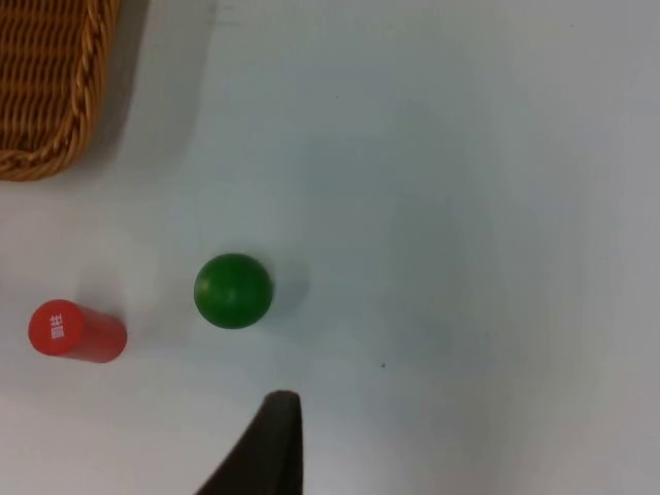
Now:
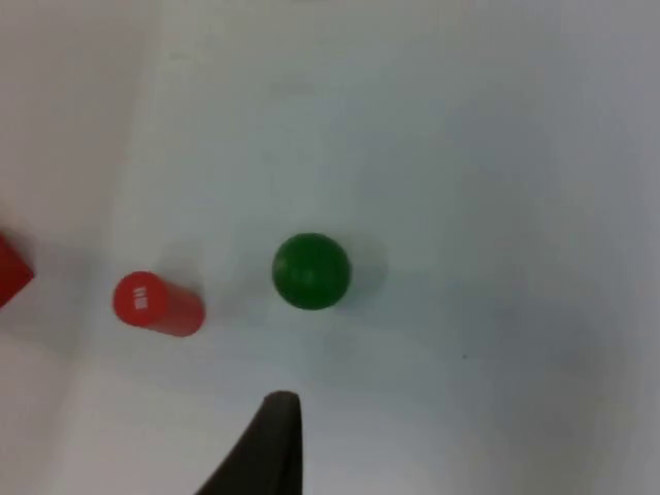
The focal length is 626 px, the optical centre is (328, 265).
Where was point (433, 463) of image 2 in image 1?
[359, 472]
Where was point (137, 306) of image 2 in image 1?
[54, 336]
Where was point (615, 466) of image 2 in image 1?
[528, 462]
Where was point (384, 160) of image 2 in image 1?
[301, 179]
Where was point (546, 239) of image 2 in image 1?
[456, 251]
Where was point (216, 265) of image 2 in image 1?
[136, 289]
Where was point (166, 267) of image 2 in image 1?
[84, 293]
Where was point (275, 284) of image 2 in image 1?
[198, 305]
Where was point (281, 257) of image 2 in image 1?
[203, 278]
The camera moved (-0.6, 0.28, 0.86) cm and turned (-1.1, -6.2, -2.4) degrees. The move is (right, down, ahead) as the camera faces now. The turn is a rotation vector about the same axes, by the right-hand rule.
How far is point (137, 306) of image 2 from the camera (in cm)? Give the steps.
In image 1: (54, 336)
Lens distortion: small
Without the rotation = (54, 336) rotated by (1.1, 6.2, 2.4) degrees = (129, 312)
Disparity in x = 129 - 137 = -8 px, too small to triangulate
Depth ~ 32.0 cm
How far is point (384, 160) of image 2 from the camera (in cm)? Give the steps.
In image 1: (301, 179)
Lens distortion: small
Without the rotation = (301, 179) rotated by (1.1, 6.2, 2.4) degrees = (373, 167)
Disparity in x = 373 - 384 = -11 px
Pixels from centre = 373 - 328 = 45 px
Depth = (focal length * move right - pixels from centre * move ahead) / disparity = (626 * (-0.6) - 45 * 0.86) / (-11) = (-375.6 - 38.7) / (-11) = -414.3 / (-11) = 37.7 cm
